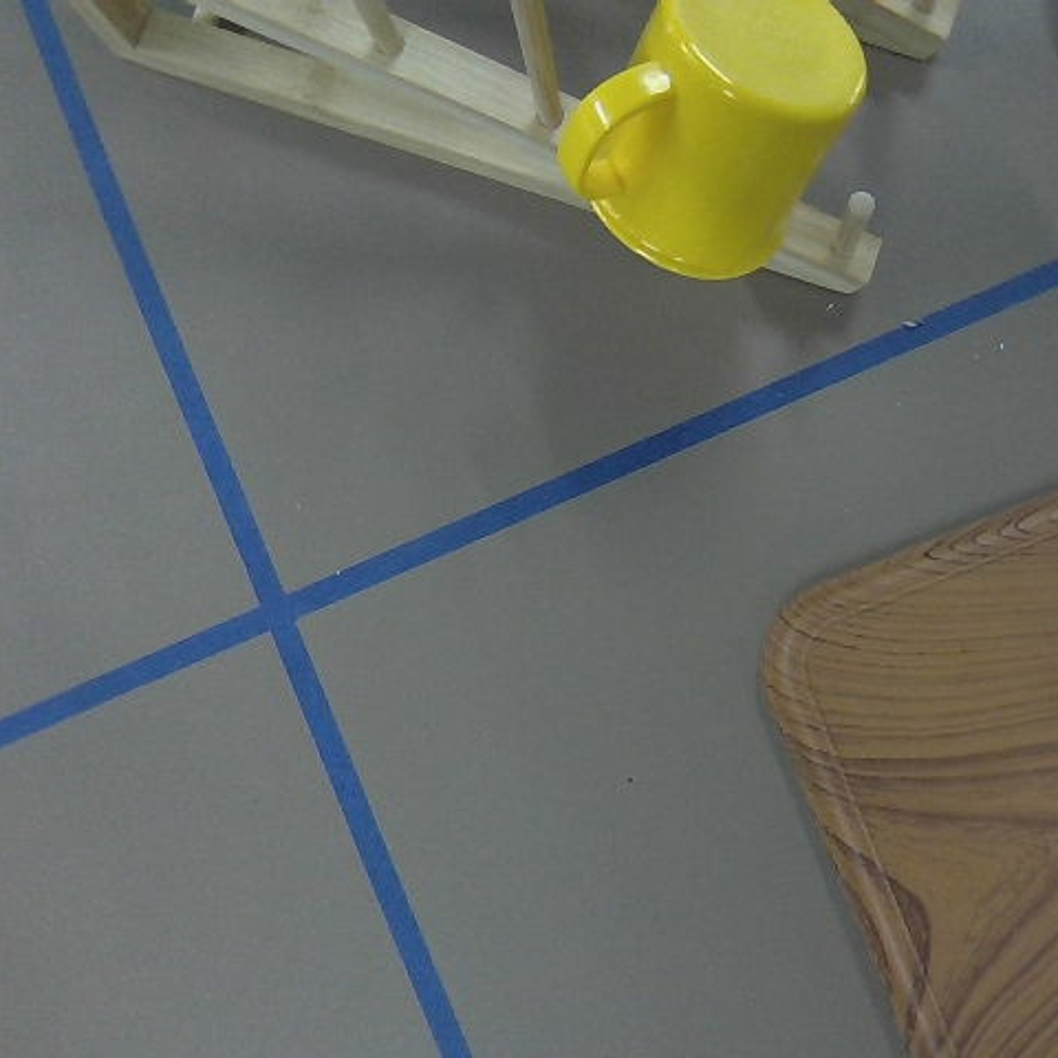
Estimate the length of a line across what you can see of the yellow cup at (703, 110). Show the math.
True size ≈ 6.3 cm
Edges: (627, 68), (814, 172)
Size in the image = √((814 − 627)² + (172 − 68)²) = 214 px
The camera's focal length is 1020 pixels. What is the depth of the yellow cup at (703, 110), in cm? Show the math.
Depth = focal length × true size / size in the image = 1020 × 6.3 / 214 = 30.0 cm
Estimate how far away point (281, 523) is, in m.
0.383
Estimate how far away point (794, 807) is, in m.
0.371
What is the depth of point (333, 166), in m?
0.396
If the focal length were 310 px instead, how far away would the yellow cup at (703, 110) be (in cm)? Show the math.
Depth = focal length × true size / size in the image = 310 × 6.3 / 214 = 9.1 cm
